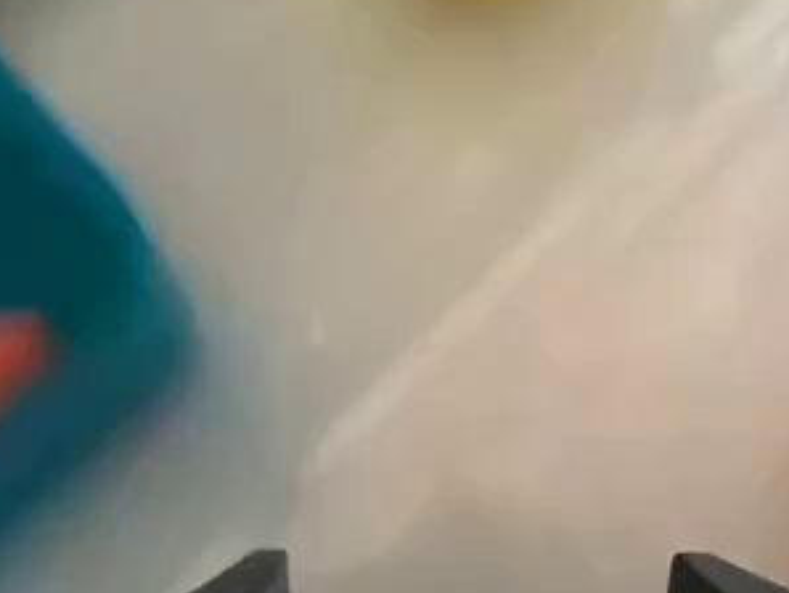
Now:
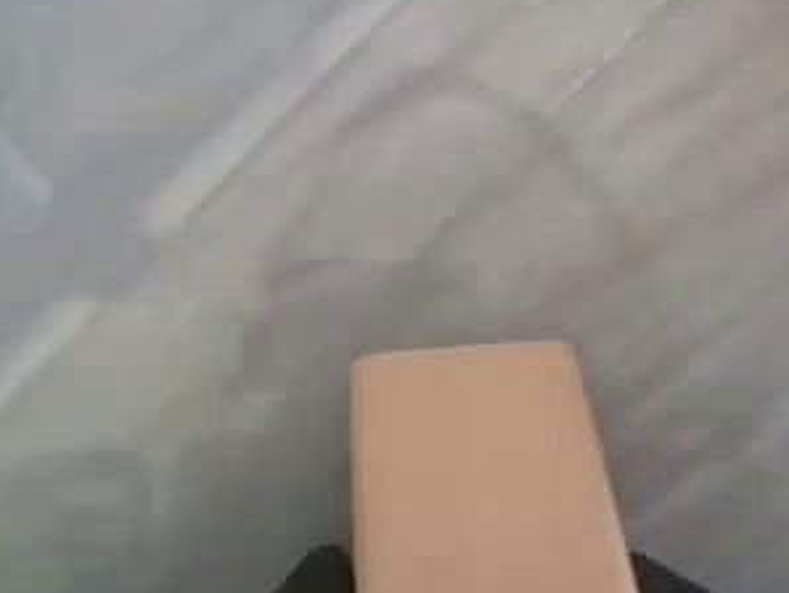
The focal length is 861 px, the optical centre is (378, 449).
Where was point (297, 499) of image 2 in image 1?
out of view
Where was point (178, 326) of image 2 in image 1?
out of view
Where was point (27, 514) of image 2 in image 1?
out of view
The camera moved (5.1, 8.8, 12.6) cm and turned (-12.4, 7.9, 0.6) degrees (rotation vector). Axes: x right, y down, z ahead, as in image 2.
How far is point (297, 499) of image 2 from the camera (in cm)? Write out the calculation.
Same point in image 1: out of view, so can't triangulate
Depth by eye ~ 11.3 cm
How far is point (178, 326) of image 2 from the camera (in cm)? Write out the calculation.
Same point in image 1: out of view, so can't triangulate
Depth by eye ~ 11.0 cm
